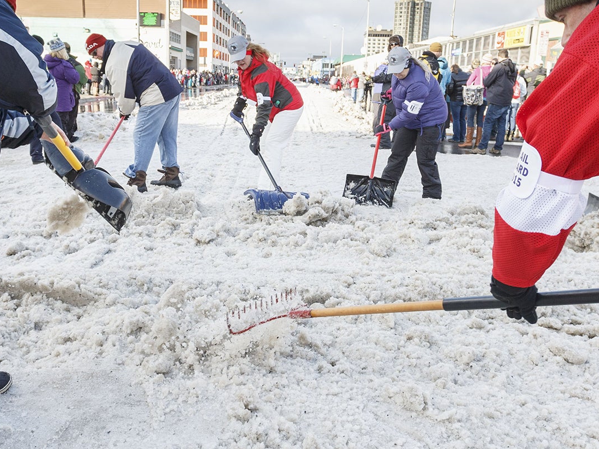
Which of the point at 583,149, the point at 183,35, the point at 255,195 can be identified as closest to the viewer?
the point at 583,149

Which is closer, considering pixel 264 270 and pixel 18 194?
pixel 264 270

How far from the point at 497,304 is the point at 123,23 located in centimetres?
5328

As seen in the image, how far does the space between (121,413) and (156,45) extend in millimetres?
47818

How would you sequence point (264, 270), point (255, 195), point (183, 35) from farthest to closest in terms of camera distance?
1. point (183, 35)
2. point (255, 195)
3. point (264, 270)

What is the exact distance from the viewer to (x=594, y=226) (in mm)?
4312

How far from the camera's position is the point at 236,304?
295 centimetres

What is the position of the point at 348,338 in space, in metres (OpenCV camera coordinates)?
(0.24, 0.57, 2.71)

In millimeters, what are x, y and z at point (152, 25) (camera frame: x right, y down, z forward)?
(-12857, -17493, 47019)

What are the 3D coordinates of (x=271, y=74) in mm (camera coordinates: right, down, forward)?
(-297, -1601, 5727)

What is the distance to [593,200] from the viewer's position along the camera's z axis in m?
4.98

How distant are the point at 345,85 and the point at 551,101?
32.6 m

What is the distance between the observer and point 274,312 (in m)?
2.55

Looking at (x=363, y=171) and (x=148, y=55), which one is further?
(x=363, y=171)

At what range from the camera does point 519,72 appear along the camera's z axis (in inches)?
525

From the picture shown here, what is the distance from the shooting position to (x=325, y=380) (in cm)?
238

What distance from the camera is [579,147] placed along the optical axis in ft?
3.94

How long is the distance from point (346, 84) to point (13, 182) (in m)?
27.7

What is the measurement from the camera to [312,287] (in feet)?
10.9

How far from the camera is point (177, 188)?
19.2 ft

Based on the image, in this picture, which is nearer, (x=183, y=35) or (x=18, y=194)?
(x=18, y=194)

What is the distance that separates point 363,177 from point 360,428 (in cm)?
381

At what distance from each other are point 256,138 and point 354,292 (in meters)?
3.18
